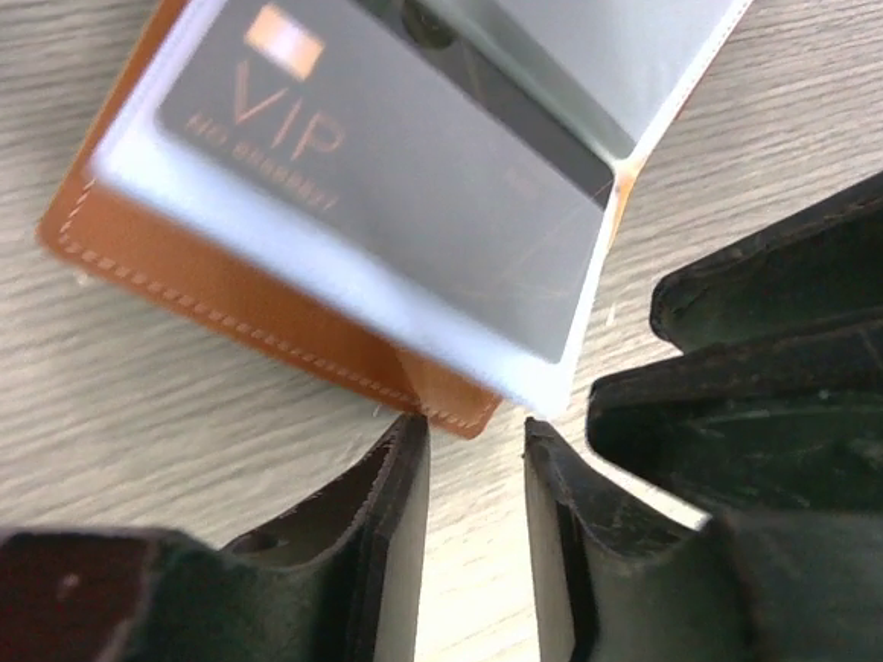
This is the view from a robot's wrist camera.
### Which edge of the photo, right or left, is the card holder at [93, 227] farther from?
right

### If you kept only the pixel columns with index below width / 2, would the grey credit card marked VIP still be visible?
yes

### With the gripper at the image centre, which of its sides is less likely to bump the grey credit card marked VIP, left or right?
right

